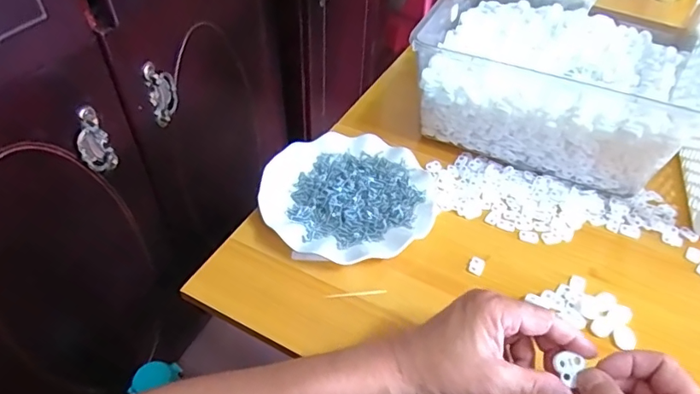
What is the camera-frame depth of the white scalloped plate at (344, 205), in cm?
53.7
